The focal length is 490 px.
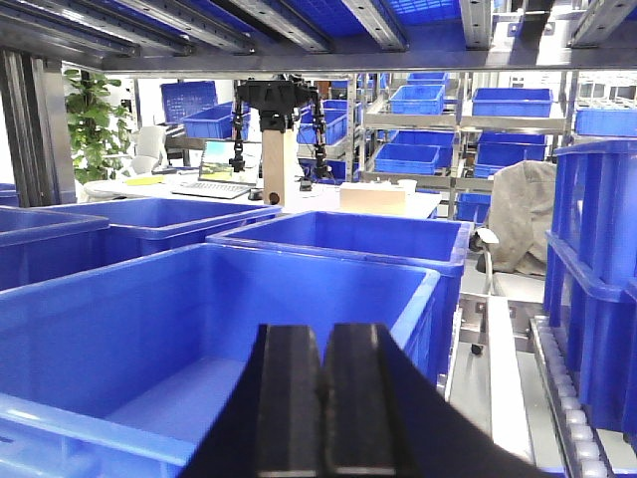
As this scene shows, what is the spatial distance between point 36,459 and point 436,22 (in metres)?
0.807

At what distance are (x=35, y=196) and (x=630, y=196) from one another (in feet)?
3.395

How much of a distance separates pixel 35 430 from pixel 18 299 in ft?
0.742

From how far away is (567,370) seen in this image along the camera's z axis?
0.704m

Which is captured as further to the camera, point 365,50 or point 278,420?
point 365,50

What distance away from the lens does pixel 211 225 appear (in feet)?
2.716

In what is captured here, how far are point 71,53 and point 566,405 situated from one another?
104.5 centimetres

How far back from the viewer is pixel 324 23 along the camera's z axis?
2.651 ft

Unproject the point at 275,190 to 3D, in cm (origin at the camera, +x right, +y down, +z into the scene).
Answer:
(-15.2, -11.9, 179.9)

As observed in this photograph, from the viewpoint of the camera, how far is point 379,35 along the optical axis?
2.482 feet

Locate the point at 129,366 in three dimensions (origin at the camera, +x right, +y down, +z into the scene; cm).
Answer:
(-19.8, 15.3, 52.7)

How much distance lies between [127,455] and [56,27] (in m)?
0.899

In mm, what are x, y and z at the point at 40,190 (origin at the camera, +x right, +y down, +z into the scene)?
(-566, -67, 1018)

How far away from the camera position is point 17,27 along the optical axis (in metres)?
0.854

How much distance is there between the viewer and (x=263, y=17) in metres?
0.709

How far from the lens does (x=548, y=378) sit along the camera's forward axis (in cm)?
70.4

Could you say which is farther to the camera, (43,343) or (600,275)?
(600,275)

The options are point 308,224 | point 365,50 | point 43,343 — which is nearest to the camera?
point 43,343

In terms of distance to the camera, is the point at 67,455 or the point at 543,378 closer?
the point at 67,455

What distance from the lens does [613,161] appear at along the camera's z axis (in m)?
0.534

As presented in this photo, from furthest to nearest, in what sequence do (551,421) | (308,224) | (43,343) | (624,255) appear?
(308,224) → (551,421) → (624,255) → (43,343)

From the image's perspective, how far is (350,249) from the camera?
1055 millimetres

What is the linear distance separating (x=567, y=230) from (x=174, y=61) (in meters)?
0.802
